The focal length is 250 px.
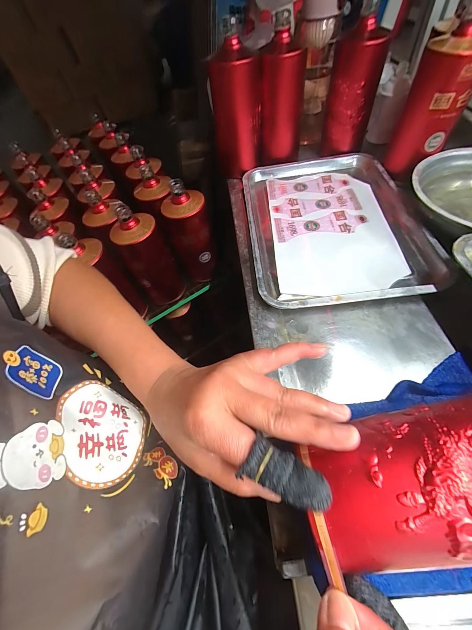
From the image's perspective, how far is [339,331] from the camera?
12.62 inches

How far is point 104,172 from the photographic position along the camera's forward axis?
588 millimetres

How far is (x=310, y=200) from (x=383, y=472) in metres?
0.44

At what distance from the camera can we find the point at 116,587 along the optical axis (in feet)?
0.47

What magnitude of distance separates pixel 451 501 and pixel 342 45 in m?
0.61

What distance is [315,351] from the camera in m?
0.19

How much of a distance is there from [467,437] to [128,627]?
229mm

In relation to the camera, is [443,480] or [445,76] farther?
[445,76]

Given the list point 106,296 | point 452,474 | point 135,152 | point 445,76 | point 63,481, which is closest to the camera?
point 452,474

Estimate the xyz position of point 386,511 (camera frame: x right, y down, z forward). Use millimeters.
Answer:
(82, 107, 137)

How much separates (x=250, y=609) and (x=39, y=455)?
10.19 inches

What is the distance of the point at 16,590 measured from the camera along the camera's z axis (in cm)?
12.2

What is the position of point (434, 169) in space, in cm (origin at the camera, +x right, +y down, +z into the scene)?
(32.6, -23.8, 41.2)

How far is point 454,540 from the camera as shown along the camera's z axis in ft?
0.42

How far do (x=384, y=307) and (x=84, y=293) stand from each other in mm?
364

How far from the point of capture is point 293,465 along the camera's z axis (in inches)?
5.96

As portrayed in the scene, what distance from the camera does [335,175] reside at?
499mm

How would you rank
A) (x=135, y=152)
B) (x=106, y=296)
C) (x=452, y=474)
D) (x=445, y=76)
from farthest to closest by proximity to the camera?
1. (x=135, y=152)
2. (x=445, y=76)
3. (x=106, y=296)
4. (x=452, y=474)

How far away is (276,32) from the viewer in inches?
15.35

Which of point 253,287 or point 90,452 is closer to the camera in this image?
point 90,452

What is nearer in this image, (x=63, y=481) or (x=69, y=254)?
(x=63, y=481)

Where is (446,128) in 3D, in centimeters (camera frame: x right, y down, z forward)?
(31.7, -28.1, 37.9)

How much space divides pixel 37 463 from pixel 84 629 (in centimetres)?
8.8
